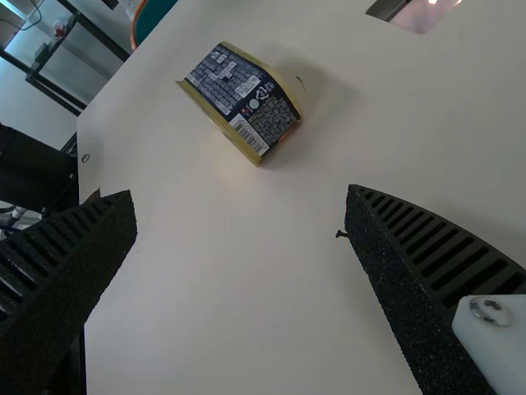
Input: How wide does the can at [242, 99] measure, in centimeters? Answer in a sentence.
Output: The can at [242, 99] measures 5.0 cm across.
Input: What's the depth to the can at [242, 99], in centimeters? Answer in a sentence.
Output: The can at [242, 99] has a depth from the camera of 20.5 cm.
